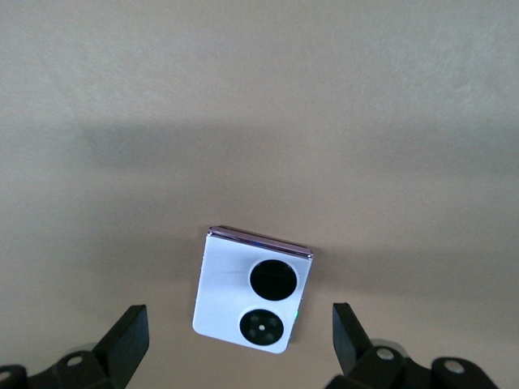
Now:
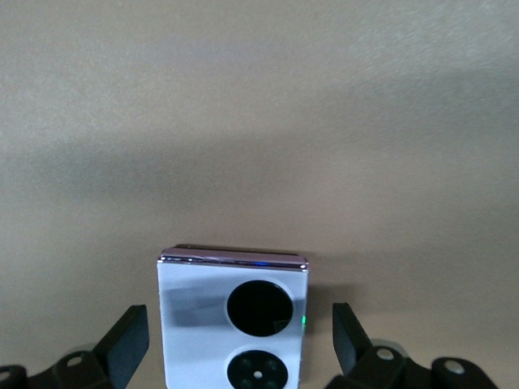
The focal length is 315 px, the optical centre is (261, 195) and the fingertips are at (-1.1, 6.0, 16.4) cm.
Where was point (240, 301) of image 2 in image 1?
[259, 272]
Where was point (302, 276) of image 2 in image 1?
[308, 263]
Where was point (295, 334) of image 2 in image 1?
[294, 302]
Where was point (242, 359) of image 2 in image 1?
[253, 314]
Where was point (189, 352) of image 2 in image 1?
[215, 303]
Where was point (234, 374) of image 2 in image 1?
[245, 325]
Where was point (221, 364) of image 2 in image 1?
[237, 316]
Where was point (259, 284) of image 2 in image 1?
[275, 263]
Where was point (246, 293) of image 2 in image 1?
[265, 267]
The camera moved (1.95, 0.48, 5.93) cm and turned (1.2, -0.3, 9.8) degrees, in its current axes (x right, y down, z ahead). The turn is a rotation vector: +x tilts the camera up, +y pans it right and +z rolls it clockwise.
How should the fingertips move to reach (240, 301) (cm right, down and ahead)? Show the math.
Same point in image 1: (259, 272)
Lens distortion: small
Without the rotation = (259, 272) rotated by (-1.2, 0.3, -9.8) degrees = (274, 278)
Shift in x = 274 - 240 = 34 px
Pixels from centre = 274 - 261 = 13 px
Depth = (focal length * move right - pixels from centre * move ahead) / shift = (315 * 1.95 - 13 * 5.93) / 34 = (614.25 - 77.09) / 34 = 537.16 / 34 = 15.8 cm
Right of the camera = (x - centre x) * depth / focal length = (240 - 261) * 15.8 / 315 = -1.1 cm
Down from the camera = (y - centre y) * depth / focal length = (301 - 195) * 15.8 / 315 = 5.3 cm
From the fingertips = (right, down, depth) - fingertips = (-1.1, 5.3, 15.8) - (-1.1, 6.0, 16.4) = (0.0, -0.7, -0.6) cm
Between the fingers? yes
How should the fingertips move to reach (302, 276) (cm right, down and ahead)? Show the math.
Same point in image 1: (308, 263)
Lens distortion: small
Without the rotation = (308, 263) rotated by (-1.2, 0.3, -9.8) degrees = (321, 261)
Shift in x = 321 - 302 = 19 px
Pixels from centre = 321 - 261 = 60 px
Depth = (focal length * move right - pixels from centre * move ahead) / shift = (315 * 1.95 - 60 * 5.93) / 19 = (614.25 - 355.8) / 19 = 258.45 / 19 = 13.6 cm
Right of the camera = (x - centre x) * depth / focal length = (302 - 261) * 13.6 / 315 = 1.8 cm
Down from the camera = (y - centre y) * depth / focal length = (276 - 195) * 13.6 / 315 = 3.5 cm
From the fingertips = (right, down, depth) - fingertips = (1.8, 3.5, 13.6) - (-1.1, 6.0, 16.4) = (2.9, -2.5, -2.8) cm
Between the fingers? no
